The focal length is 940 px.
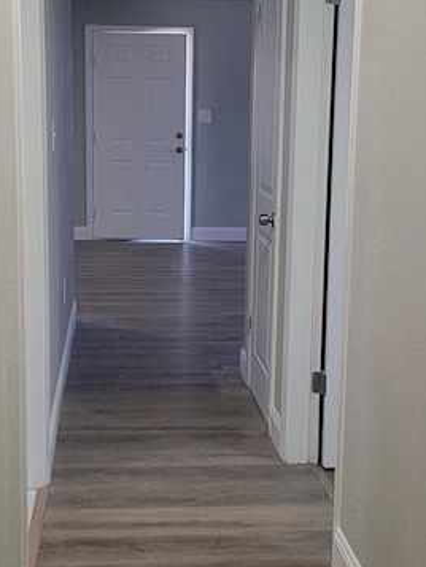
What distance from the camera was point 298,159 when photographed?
342 centimetres

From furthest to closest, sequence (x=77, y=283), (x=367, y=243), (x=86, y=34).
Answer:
(x=86, y=34)
(x=77, y=283)
(x=367, y=243)

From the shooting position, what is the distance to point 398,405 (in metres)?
2.23

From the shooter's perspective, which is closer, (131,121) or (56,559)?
(56,559)

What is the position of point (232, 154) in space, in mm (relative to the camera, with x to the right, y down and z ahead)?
(188, -1222, 8853)

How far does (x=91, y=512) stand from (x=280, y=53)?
6.13 feet

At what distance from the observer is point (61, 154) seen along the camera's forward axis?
14.7 feet

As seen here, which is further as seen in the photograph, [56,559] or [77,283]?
[77,283]

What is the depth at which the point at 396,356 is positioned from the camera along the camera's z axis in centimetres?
223

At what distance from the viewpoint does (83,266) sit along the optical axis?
25.0 feet

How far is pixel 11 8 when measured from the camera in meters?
2.13

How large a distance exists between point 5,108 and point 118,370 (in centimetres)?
295

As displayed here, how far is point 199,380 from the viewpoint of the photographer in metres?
4.72

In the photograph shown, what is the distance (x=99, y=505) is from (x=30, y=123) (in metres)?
1.33

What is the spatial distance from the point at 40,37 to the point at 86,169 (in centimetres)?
564

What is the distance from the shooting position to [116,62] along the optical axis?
8.60 meters

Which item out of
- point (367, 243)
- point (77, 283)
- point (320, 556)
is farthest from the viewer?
point (77, 283)

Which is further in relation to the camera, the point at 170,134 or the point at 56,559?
the point at 170,134

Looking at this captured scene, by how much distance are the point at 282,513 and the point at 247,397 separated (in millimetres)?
1271

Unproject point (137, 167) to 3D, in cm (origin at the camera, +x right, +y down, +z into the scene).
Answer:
(-71, -109, 877)

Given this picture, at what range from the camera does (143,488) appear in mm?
3424

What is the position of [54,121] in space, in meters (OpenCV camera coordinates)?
(-0.66, -0.68, 3.91)

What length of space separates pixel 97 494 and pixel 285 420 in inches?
30.9
